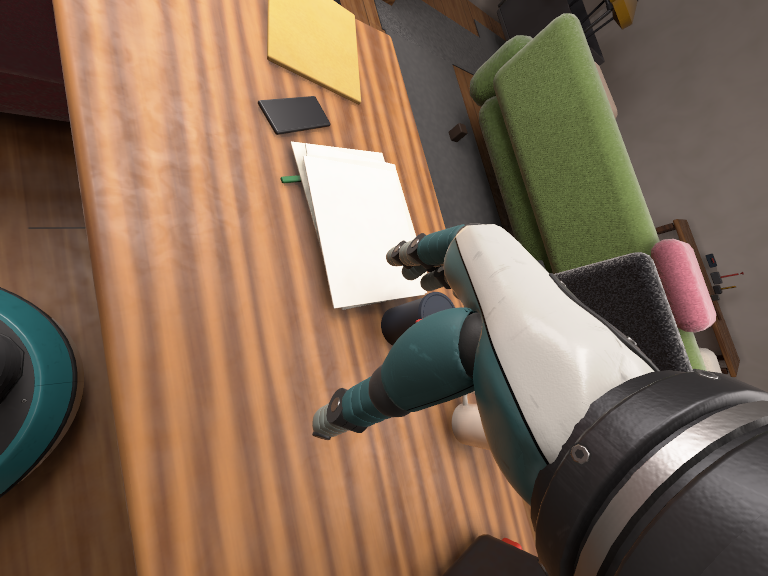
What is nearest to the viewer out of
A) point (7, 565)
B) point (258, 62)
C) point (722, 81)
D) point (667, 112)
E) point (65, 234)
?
point (258, 62)

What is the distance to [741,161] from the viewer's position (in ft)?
10.016

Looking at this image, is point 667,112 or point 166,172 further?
point 667,112

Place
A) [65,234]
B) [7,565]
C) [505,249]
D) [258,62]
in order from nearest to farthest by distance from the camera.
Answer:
[505,249] < [258,62] < [7,565] < [65,234]

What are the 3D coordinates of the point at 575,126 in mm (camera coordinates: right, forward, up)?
(996, 1592, 840)

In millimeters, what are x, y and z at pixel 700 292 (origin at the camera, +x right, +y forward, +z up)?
(1325, 1281, -19)

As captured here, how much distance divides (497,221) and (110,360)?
250.2cm

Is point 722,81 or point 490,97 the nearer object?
point 490,97

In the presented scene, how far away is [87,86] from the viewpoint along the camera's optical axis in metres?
0.433

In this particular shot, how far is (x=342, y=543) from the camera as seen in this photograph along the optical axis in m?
0.486

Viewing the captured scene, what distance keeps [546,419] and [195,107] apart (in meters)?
0.660

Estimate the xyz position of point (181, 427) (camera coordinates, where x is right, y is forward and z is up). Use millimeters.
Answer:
(-267, 404, -184)

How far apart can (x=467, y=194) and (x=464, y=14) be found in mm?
2183

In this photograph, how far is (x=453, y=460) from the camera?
2.153 ft

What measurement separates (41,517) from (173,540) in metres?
0.809

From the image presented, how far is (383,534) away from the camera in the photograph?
1.732 ft

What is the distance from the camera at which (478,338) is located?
0.093 meters

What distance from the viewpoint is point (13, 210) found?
0.896 m

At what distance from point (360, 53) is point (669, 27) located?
15.116ft

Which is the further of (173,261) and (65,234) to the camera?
(65,234)

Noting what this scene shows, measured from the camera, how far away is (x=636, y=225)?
1.459 meters

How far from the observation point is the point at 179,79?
510 millimetres

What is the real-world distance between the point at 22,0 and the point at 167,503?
2.942 feet
